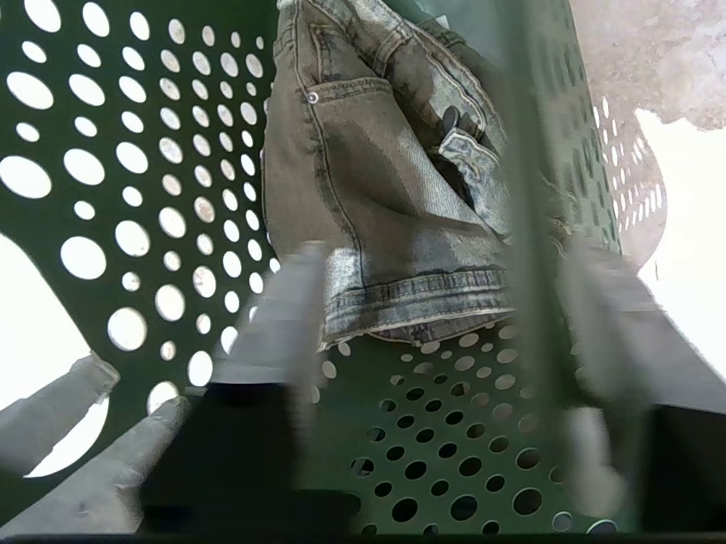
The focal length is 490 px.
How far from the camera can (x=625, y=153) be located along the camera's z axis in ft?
1.207

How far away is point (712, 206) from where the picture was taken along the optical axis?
1.184 feet

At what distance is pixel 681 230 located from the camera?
1.222ft

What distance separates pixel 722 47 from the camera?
12.79 inches

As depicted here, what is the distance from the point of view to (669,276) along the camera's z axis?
0.387m

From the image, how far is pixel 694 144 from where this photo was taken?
351mm

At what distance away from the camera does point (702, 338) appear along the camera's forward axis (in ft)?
1.277

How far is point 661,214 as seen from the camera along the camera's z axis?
37.2cm

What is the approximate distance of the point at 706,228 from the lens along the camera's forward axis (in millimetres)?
368

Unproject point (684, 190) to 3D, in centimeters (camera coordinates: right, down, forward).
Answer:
(25.5, -6.5, 36.2)
